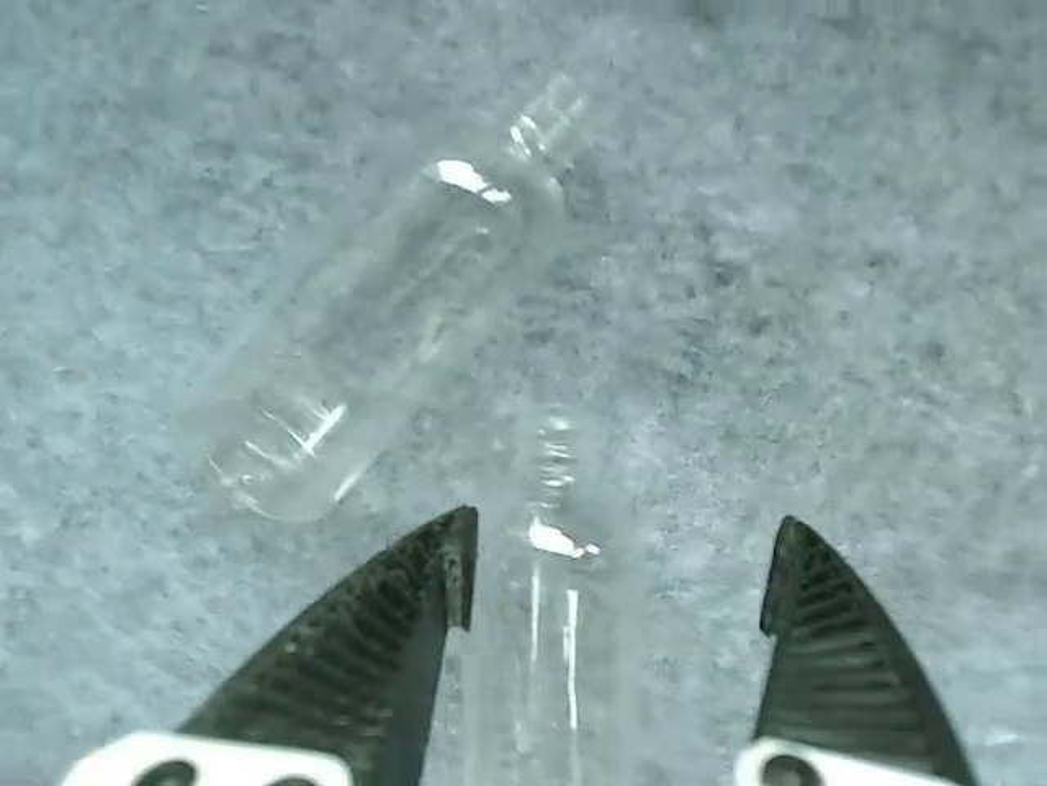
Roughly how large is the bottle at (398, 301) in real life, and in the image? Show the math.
True span: about 13.8 cm
Edge pixels: (224, 497), (582, 96)
Apparent span = sqrt((582 - 224)^2 + (497 - 96)^2) = 538 px
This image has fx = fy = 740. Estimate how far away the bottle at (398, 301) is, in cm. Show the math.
Distance from the camera = focal length * true span / apparent span = 740 * 13.8 / 538 = 19.0 cm
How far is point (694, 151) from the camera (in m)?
0.169
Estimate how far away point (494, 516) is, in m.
0.190
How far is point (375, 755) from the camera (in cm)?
7.5
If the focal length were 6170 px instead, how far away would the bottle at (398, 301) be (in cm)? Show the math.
Distance from the camera = focal length * true span / apparent span = 6170 * 13.8 / 538 = 158.3 cm
